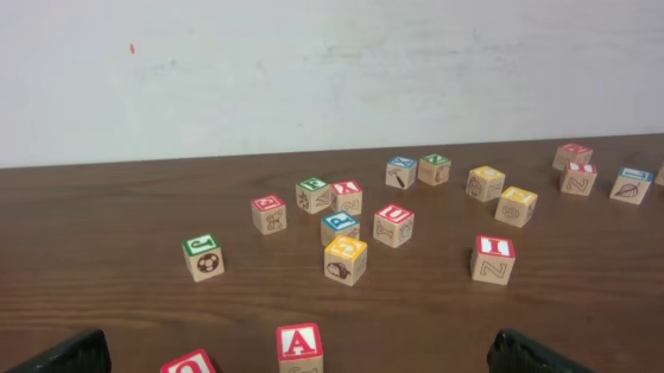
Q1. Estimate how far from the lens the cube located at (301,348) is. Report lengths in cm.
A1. The depth at the cube located at (301,348) is 26.0 cm.

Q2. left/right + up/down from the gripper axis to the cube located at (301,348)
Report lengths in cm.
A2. Aligning the claw with the cube located at (301,348) in gripper coordinates takes 0.4 cm to the right and 12.3 cm down.

